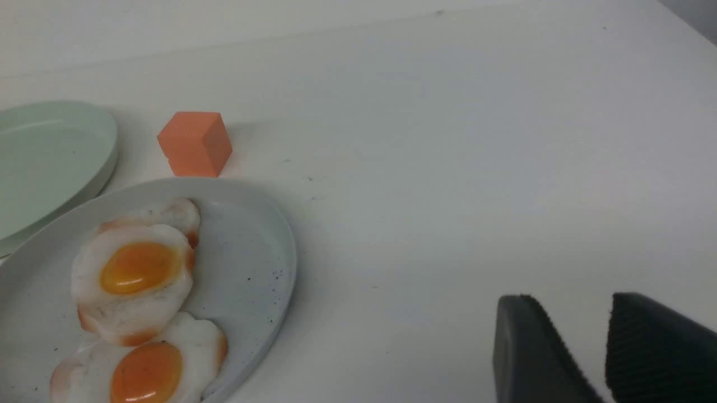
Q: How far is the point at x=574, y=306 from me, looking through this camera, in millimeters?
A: 269 millimeters
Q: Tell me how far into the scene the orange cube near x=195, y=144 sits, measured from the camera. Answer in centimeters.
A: 37 centimeters
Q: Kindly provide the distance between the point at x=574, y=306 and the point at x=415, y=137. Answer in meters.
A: 0.18 meters
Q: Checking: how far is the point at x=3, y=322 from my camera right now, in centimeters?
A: 30 centimeters
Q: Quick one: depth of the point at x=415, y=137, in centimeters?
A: 39 centimeters
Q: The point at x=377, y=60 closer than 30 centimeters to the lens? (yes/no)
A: no
